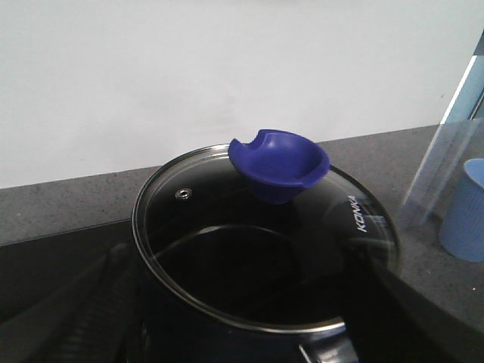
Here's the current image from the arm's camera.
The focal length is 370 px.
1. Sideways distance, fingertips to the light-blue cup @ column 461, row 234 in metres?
0.258 m to the right.
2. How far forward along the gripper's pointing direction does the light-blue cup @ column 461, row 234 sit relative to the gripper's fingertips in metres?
Approximately 0.280 m.
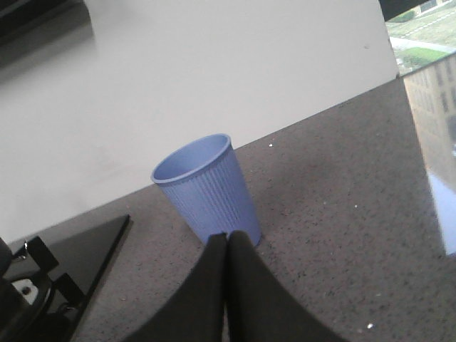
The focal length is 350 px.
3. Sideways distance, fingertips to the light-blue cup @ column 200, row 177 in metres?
0.023 m to the left.
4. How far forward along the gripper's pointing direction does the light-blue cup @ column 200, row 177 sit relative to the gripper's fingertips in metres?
Approximately 0.168 m.
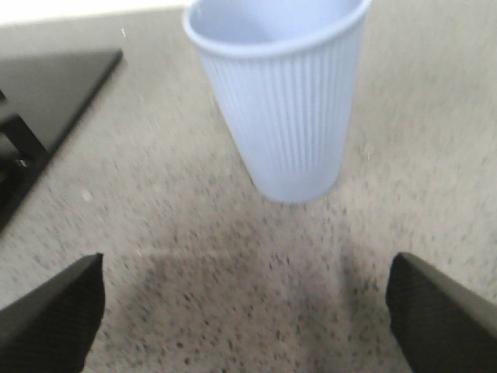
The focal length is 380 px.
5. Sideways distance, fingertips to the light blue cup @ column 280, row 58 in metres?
0.011 m to the right.
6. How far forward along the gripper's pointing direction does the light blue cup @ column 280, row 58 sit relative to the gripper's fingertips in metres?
Approximately 0.053 m.
